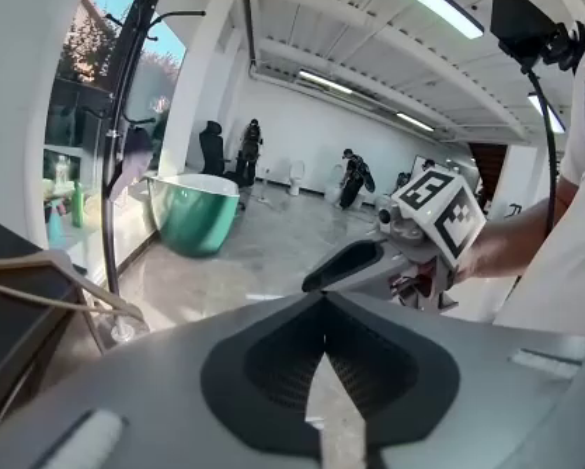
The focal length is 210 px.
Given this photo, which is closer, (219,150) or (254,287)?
(254,287)

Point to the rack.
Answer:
(122,87)

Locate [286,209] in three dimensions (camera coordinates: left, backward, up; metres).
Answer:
(0.100, -3.631, 0.415)

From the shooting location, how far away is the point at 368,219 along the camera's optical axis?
4335 mm

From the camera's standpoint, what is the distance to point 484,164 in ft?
12.472

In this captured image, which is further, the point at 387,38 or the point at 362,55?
the point at 362,55

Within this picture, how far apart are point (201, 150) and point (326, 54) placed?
2.644m

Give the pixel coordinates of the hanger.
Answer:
(17, 275)

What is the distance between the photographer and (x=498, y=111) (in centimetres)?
210.5

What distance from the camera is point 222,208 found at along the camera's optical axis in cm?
144.6

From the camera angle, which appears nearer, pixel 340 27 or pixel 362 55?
pixel 340 27

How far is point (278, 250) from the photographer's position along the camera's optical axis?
2.259 meters

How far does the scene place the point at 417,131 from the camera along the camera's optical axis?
171.01 inches

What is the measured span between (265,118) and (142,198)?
144.57 inches

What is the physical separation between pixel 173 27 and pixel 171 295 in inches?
77.96

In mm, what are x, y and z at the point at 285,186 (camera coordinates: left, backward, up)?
(184, -5058, 1162)

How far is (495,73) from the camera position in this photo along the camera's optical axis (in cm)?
145.5

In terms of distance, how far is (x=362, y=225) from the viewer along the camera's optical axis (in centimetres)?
379.3

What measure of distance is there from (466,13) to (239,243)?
2875mm
